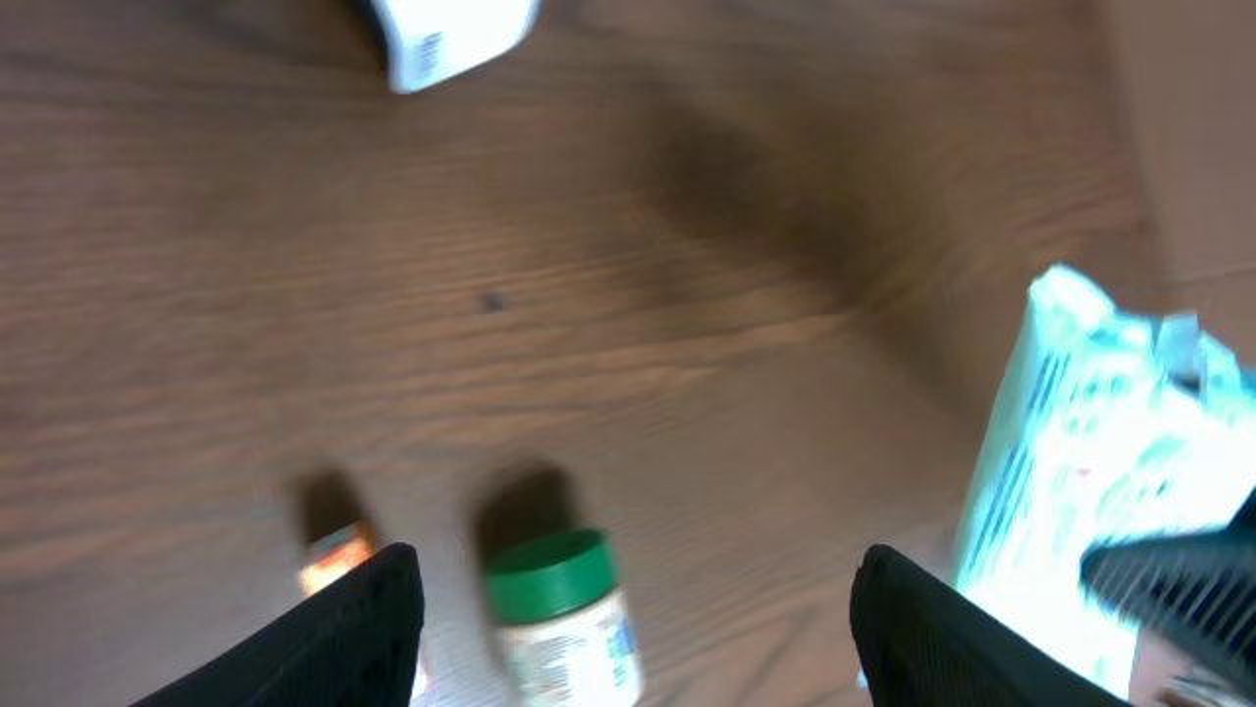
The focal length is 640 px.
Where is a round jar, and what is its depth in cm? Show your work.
Position in the image: (556, 599)
Opposite edges: (501, 644), (624, 611)
Apparent span = √((624 − 501)² + (644 − 611)²) = 127 px
Real span ≈ 6.1 cm
Depth = focal length × real span ÷ apparent span = 640 × 6.1 ÷ 127 = 30.7 cm
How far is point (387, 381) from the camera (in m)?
0.33
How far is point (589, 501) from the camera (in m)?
0.38
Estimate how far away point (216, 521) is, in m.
0.29
